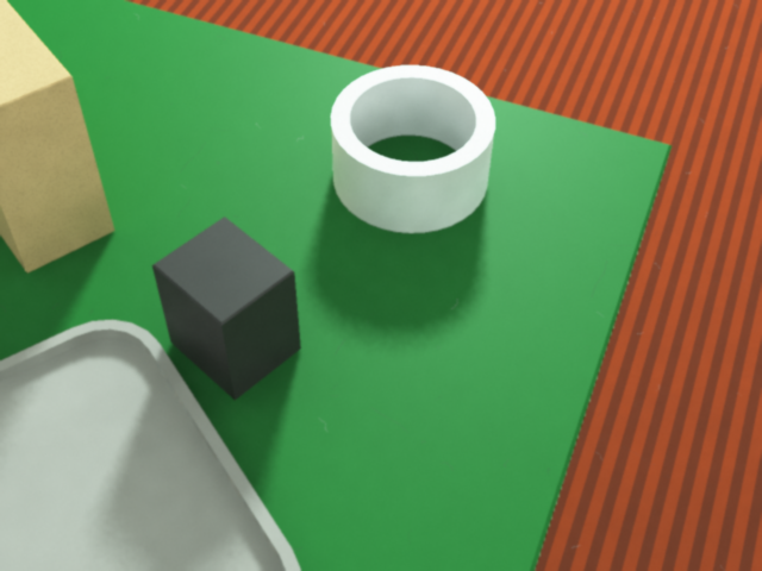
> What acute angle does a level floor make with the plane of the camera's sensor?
39°
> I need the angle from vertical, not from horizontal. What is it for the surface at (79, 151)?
0°
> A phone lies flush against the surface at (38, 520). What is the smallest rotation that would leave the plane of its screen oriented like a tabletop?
0°
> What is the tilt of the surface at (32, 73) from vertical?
90°
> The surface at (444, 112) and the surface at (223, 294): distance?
8.7 in
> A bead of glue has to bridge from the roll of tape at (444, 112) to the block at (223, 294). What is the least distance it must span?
3.6 in
